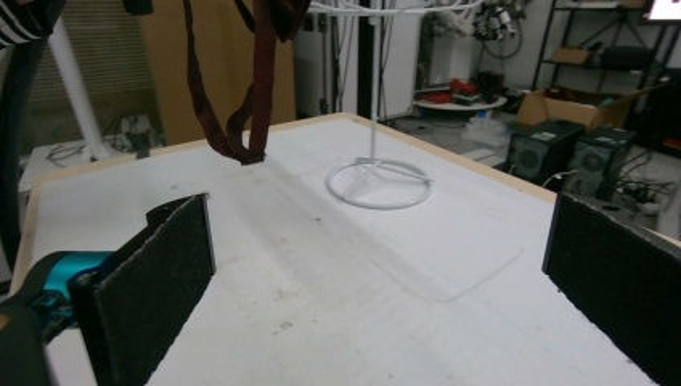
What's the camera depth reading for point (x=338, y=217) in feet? 1.3
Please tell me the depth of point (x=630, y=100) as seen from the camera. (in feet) 7.2
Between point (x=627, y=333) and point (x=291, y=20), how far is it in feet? 0.7
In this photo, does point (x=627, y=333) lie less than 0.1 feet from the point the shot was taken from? no
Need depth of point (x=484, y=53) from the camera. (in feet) 10.9
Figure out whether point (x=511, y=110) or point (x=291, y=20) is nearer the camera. point (x=291, y=20)
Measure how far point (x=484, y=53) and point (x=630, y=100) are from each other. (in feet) 4.7
